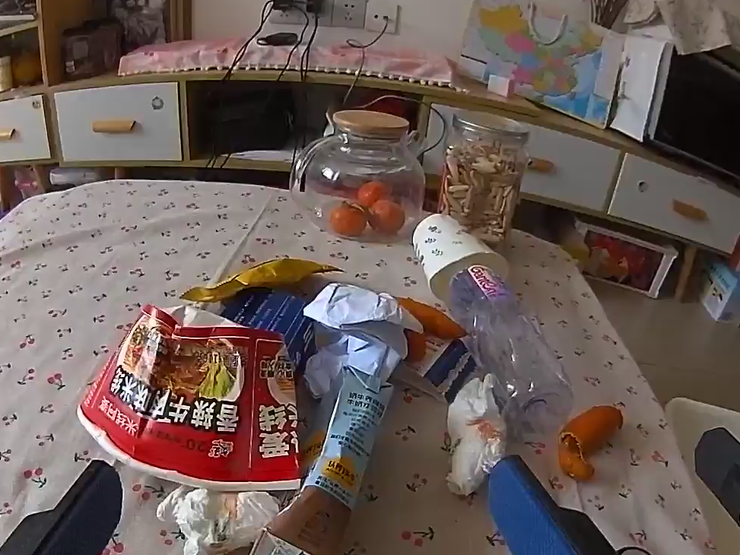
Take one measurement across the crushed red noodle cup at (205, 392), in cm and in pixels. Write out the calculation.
Real size ≈ 8.9 cm
Edge pixels: (177, 481), (228, 321)
Apparent size = sqrt((228 - 177)^2 + (481 - 321)^2) = 168 px
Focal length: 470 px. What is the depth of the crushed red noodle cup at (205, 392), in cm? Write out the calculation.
Distance from the camera = focal length * real size / apparent size = 470 * 8.9 / 168 = 24.9 cm
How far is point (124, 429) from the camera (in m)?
0.243
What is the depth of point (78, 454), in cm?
26.9
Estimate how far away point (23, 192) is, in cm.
123.0
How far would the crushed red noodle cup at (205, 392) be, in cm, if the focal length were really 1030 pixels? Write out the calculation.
Distance from the camera = focal length * real size / apparent size = 1030 * 8.9 / 168 = 54.6 cm
